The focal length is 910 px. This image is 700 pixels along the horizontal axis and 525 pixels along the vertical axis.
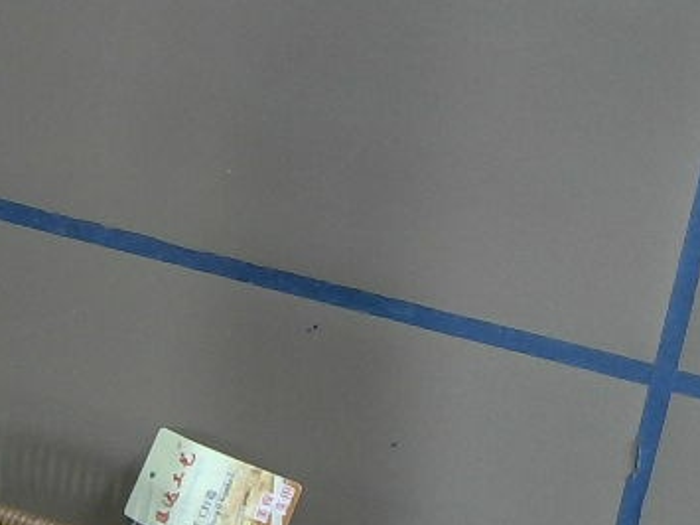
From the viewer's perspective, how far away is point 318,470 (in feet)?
1.406

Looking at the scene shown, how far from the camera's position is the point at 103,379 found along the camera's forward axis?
437 millimetres

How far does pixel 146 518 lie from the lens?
1.391ft

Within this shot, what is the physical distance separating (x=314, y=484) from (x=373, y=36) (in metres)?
0.209

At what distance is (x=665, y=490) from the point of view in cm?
41.4

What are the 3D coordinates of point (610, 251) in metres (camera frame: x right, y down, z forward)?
(0.118, -0.005, 0.413)

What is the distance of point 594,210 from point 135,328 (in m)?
0.220

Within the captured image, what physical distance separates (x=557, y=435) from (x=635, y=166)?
0.126 metres

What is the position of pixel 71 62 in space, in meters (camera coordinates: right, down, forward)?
(-0.134, -0.096, 0.434)

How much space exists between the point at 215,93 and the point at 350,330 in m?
0.128

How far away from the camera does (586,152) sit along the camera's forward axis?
0.413 meters

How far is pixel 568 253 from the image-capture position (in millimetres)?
415

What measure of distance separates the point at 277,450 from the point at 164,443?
0.052 meters

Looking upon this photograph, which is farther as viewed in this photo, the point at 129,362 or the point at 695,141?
the point at 129,362

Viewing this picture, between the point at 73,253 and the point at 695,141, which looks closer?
the point at 695,141

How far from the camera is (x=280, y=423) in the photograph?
1.409ft

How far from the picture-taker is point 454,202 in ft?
1.375

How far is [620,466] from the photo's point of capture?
416 millimetres

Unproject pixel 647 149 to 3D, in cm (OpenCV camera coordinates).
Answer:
(13.5, -5.1, 41.0)

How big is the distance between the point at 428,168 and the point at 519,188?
1.67 inches
